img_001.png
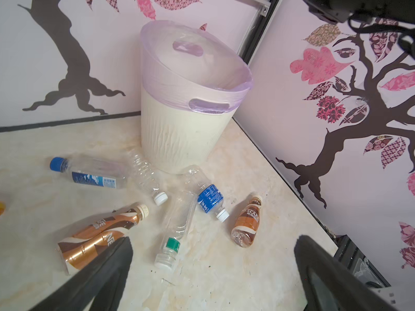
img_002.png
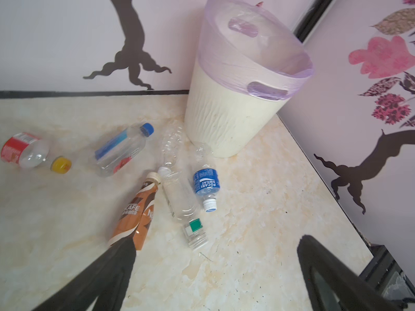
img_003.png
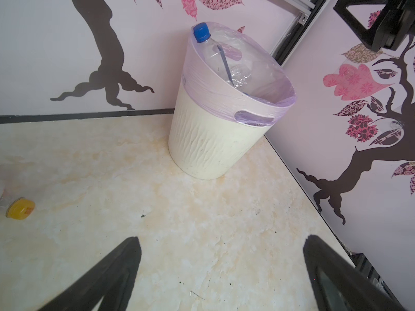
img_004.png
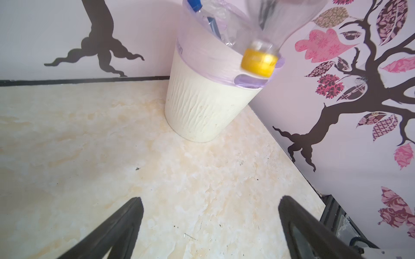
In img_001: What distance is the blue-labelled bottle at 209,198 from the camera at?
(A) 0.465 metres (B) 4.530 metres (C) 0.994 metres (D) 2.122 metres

(A)

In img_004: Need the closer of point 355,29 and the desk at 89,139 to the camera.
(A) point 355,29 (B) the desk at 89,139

(B)

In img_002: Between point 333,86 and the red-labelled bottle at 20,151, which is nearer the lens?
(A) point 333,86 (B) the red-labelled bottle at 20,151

(B)

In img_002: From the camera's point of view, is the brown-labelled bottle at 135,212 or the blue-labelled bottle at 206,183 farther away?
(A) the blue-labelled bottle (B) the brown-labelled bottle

(A)

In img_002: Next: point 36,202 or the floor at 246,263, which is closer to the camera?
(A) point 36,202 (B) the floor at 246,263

(A)

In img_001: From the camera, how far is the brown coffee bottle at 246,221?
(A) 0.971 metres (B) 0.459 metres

(B)

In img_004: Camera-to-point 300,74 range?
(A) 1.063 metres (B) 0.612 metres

(B)

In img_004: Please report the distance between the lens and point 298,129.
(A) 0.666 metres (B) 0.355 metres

(A)

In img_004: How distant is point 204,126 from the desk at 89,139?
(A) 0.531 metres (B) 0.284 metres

(B)

